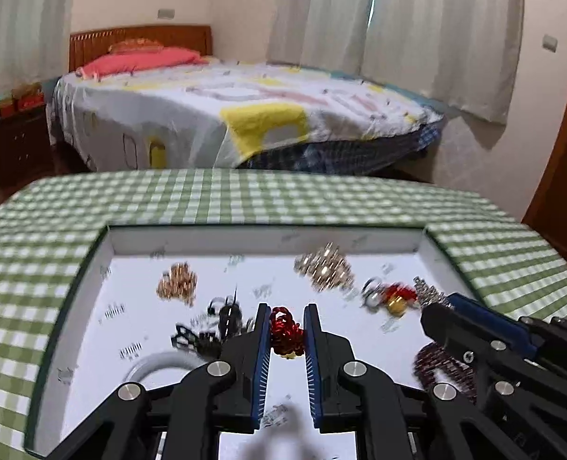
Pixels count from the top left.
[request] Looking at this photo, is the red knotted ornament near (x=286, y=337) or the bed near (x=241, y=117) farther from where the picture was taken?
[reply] I think the bed.
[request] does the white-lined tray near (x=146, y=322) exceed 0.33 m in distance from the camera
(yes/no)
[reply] No
